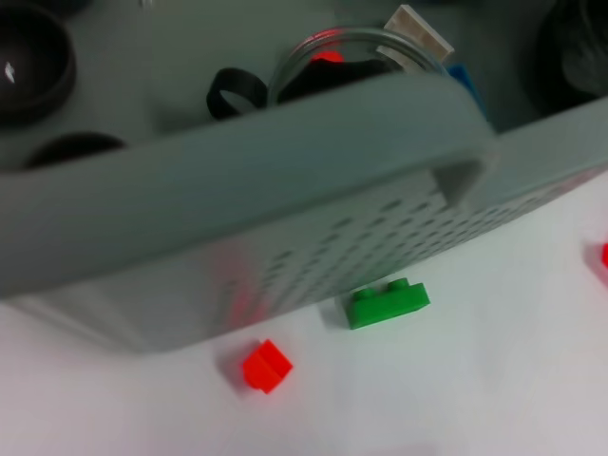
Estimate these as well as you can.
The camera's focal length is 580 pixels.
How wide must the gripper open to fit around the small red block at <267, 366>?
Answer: 1.8 cm
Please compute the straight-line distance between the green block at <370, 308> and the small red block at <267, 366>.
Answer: 4.8 cm
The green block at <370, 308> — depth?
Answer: 23.6 cm
